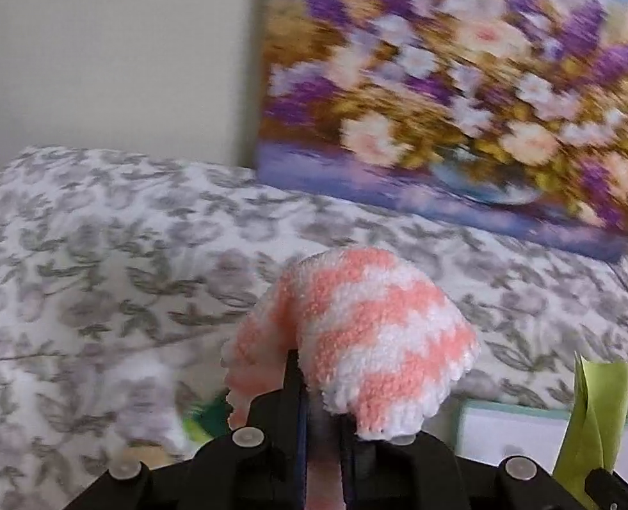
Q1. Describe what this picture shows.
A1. A black gripper holds a fluffy pink-and-white cloth over a floral-patterned fabric surface, with a colorful flower painting behind it.

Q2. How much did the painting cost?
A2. Can't tell from the photo.

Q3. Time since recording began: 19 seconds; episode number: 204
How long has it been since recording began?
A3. 19 seconds

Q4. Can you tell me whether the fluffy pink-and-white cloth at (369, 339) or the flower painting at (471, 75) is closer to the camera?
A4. the fluffy pink-and-white cloth

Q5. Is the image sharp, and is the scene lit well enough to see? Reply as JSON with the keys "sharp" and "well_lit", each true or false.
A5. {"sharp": false, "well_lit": true}

